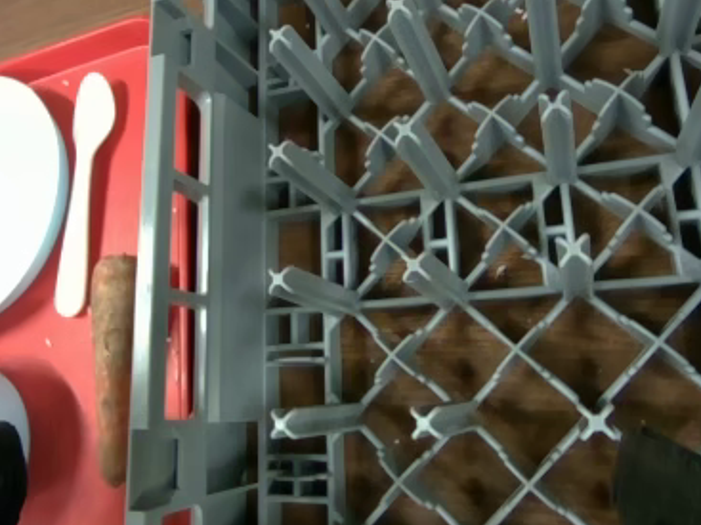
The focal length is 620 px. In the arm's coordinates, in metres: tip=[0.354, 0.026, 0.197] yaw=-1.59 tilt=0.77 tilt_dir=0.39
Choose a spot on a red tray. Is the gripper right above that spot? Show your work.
Red tray: at (33, 344)
Going straight down, the gripper lands at: (478, 418)
Gap right in the image ≈ -0.277 m
Gap up in the image ≈ 0.038 m
Image right, in the arm's axes = (cos(yaw), sin(yaw)) = (cos(-1.59), sin(-1.59)) = (-0.019, -1.000)
Image up, in the arm's axes = (-sin(yaw), cos(yaw)) = (1.000, -0.019)
Move = gap right × image right + gap up × image up = -0.277 × (-0.019, -1.000) + 0.038 × (1.000, -0.019) = (0.043, 0.276) m
Goal = tip + move = (0.354, 0.026) + (0.043, 0.276) = (0.397, 0.302) m
Distance to move = √(0.043² + 0.276²) = 0.279 m
Lined up (within 0.02 m)? 0.279 ≥ 0.02, so no
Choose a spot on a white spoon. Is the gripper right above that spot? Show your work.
White spoon: at (92, 104)
Going straight down, the gripper lands at: (478, 418)
Gap right in the image ≈ -0.240 m
Gap up in the image ≈ 0.192 m
Image right, in the arm's axes = (cos(yaw), sin(yaw)) = (cos(-1.59), sin(-1.59)) = (-0.019, -1.000)
Image up, in the arm's axes = (-sin(yaw), cos(yaw)) = (1.000, -0.019)
Move = gap right × image right + gap up × image up = -0.240 × (-0.019, -1.000) + 0.192 × (1.000, -0.019) = (0.197, 0.236) m
Goal = tip + move = (0.354, 0.026) + (0.197, 0.236) = (0.551, 0.262) m
Distance to move = √(0.197² + 0.236²) = 0.307 m
Lined up (within 0.02 m)? 0.307 ≥ 0.02, so no
